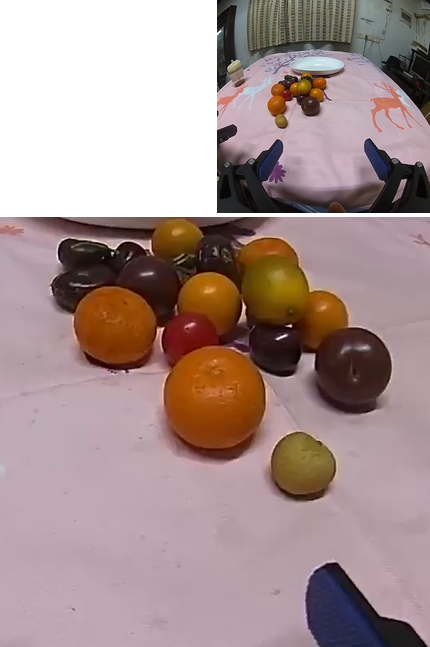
Point column 214, row 470 to the pink deer-print cloth near column 26, row 545, how far?
Options: 16.4 cm | 31.6 cm | 8.5 cm
8.5 cm
Okay, point column 112, row 435 versus the pink deer-print cloth near column 26, row 545: which one's closer to the camera?
Options: point column 112, row 435 | the pink deer-print cloth near column 26, row 545
the pink deer-print cloth near column 26, row 545
Pick the nearer of point column 397, row 322 and point column 225, row 597.
Options: point column 397, row 322 | point column 225, row 597
point column 225, row 597
